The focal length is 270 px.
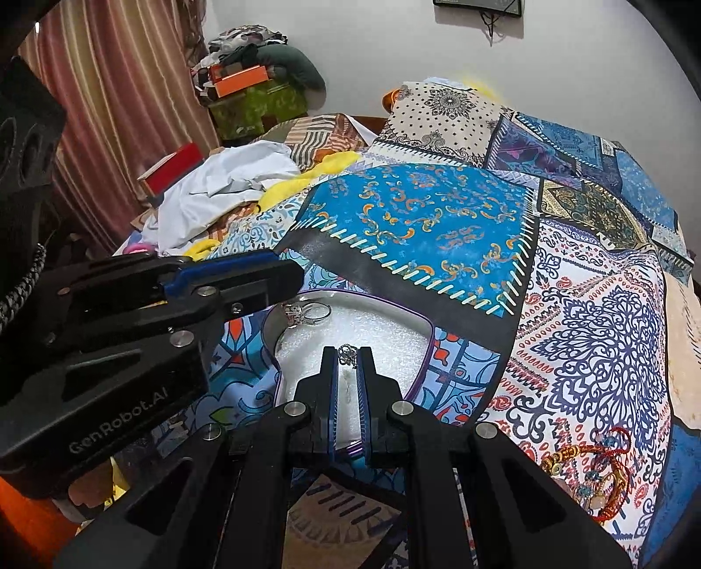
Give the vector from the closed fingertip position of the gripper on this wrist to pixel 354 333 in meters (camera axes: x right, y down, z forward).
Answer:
(0.007, -0.011, 0.026)

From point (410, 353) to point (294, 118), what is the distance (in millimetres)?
1697

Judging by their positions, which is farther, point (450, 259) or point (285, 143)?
point (285, 143)

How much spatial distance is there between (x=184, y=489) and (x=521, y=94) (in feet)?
4.900

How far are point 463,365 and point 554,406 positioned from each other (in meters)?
0.069

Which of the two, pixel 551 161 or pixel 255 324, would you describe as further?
pixel 551 161

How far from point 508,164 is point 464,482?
541 mm

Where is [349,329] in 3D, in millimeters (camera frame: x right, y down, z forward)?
(5, 23, 158)

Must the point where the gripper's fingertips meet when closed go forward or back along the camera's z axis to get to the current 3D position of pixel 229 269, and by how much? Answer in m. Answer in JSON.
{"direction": "back", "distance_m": 0.019}

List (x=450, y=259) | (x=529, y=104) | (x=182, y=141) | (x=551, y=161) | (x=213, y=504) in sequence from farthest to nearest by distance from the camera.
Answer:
(x=182, y=141) > (x=529, y=104) > (x=551, y=161) > (x=450, y=259) > (x=213, y=504)

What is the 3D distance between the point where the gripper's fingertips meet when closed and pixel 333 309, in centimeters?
4.7

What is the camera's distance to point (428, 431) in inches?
2.58

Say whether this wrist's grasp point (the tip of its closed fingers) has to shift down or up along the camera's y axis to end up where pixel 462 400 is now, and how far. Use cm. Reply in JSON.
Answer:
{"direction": "down", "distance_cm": 2.8}

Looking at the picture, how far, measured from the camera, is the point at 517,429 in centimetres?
9.3

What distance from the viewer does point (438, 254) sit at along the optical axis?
0.213 metres

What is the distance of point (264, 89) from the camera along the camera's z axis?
1103mm

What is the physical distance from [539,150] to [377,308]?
54.2cm

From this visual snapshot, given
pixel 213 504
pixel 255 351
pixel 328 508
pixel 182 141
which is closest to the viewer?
pixel 213 504

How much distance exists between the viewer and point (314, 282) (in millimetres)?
209

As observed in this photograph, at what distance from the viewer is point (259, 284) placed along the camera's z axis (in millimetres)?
109

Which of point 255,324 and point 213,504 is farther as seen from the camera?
point 255,324

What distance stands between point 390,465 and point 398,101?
0.619 meters

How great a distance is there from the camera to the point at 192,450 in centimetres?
5.3

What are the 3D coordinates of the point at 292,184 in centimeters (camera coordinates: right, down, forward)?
(-7.8, -16.7, 40.4)

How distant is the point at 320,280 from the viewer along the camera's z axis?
209 millimetres

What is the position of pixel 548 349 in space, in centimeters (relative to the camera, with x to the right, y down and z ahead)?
(13.0, 3.7, 13.0)

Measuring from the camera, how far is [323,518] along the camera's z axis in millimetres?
95
